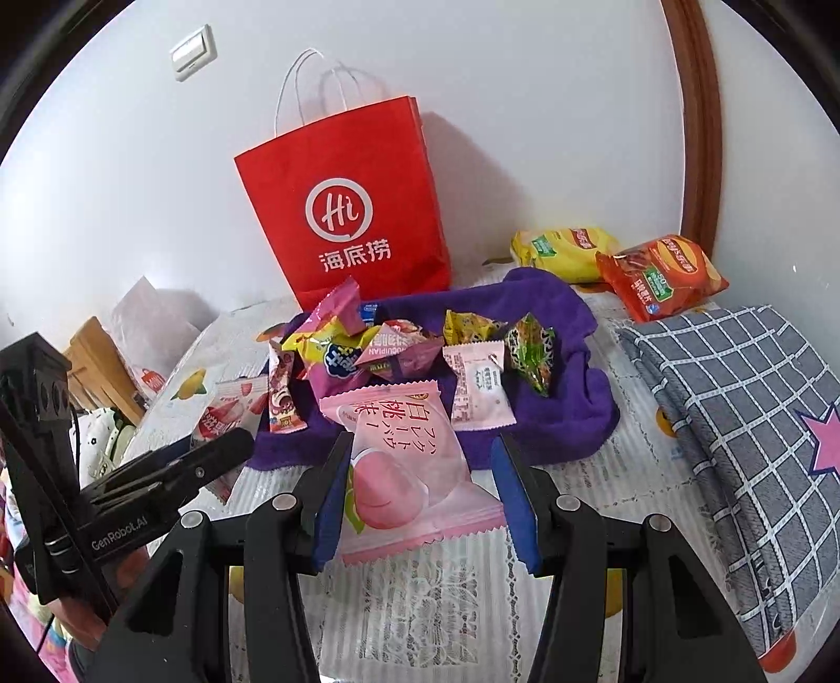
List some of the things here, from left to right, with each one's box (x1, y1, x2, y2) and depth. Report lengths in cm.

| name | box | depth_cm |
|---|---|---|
| red paper bag | [235, 97, 450, 309] | 34.0 |
| purple towel | [248, 268, 619, 470] | 21.2 |
| pink yellow snack bag | [281, 277, 378, 399] | 27.6 |
| light pink snack packet | [443, 340, 516, 431] | 26.0 |
| yellow chip bag | [443, 309, 504, 346] | 28.6 |
| green candy packet | [504, 313, 555, 397] | 25.7 |
| yellow chip bag | [511, 227, 620, 284] | 39.3 |
| red chip bag | [596, 235, 729, 322] | 30.4 |

